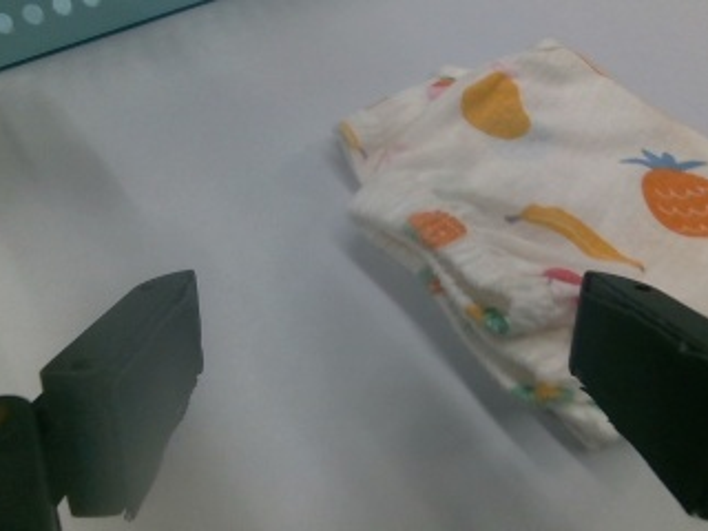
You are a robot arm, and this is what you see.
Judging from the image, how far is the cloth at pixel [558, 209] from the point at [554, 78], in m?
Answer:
0.074 m
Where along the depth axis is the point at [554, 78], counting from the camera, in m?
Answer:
0.213 m
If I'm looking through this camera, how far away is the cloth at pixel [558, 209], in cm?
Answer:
17.4 cm
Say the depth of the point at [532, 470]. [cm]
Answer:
14.0 cm
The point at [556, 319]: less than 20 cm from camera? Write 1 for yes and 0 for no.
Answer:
1
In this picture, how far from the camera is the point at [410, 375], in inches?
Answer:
6.2 in
